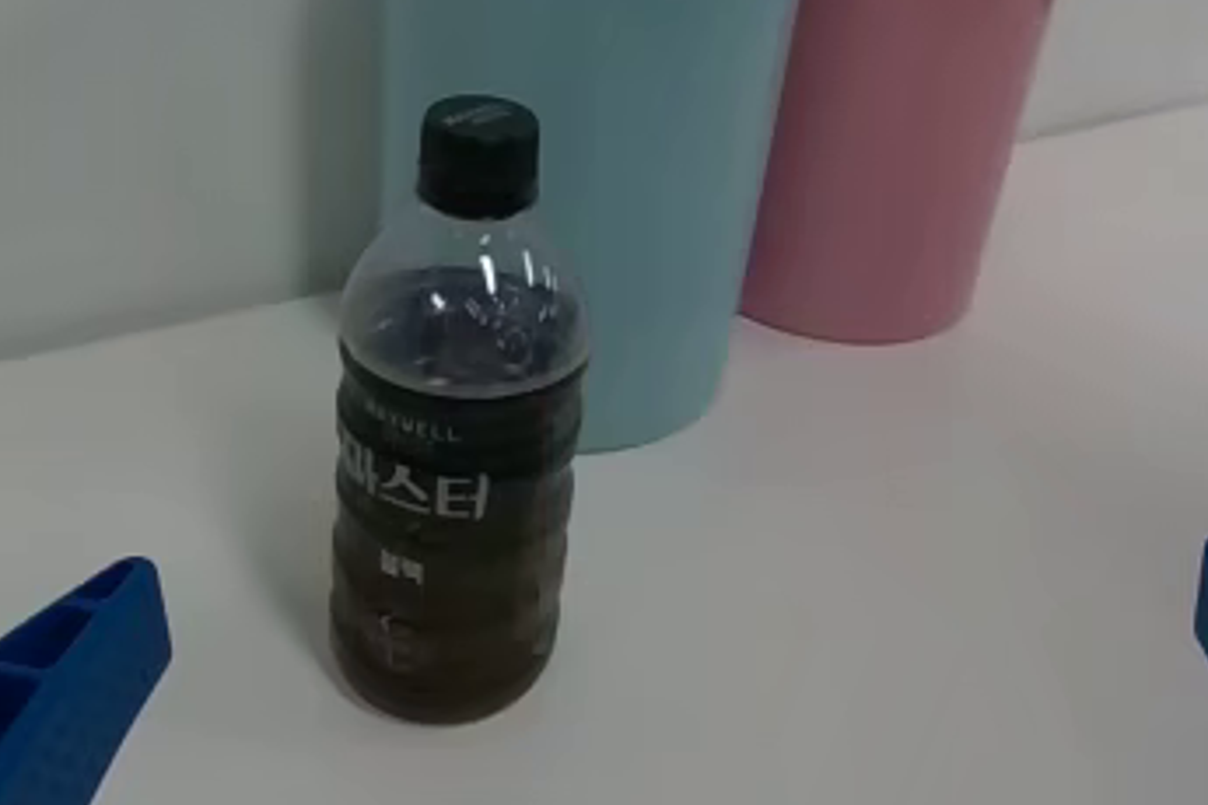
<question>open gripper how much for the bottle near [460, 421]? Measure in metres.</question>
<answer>0.066 m</answer>
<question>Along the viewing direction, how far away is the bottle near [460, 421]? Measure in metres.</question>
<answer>0.356 m</answer>
